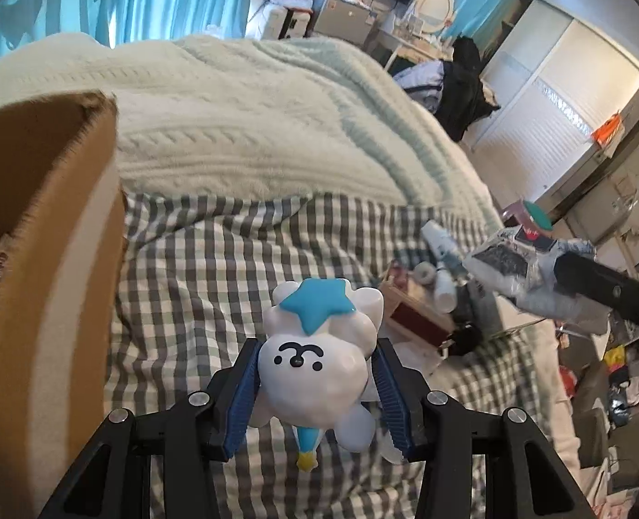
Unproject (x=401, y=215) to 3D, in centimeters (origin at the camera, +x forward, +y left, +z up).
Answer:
(34.7, -10.4, 5.7)

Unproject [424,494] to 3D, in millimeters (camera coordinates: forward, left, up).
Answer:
(44, -24, -53)

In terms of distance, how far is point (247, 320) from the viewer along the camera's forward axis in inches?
9.27

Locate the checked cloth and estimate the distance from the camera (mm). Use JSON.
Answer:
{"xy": [235, 253], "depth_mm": 257}

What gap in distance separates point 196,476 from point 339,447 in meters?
0.175

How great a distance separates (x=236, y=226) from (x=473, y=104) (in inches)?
72.50

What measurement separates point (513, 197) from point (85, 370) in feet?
8.858

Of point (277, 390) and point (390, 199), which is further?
point (390, 199)

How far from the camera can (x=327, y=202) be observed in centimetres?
30.2

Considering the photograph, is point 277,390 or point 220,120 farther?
point 220,120

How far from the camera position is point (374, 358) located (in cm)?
10.6

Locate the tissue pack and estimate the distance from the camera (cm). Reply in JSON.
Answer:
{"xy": [524, 271], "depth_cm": 12.1}

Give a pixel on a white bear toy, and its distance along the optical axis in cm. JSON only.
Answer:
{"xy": [315, 362], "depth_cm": 9.4}

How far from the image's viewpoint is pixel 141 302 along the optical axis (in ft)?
0.653

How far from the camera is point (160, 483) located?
12.1 centimetres

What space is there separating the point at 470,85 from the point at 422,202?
5.255 ft

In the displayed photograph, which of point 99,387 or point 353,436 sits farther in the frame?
point 99,387

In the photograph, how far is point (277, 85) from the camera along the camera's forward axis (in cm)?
42.6

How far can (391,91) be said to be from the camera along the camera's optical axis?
511 mm

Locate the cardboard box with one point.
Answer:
(29, 217)

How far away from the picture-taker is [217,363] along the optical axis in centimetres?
19.0
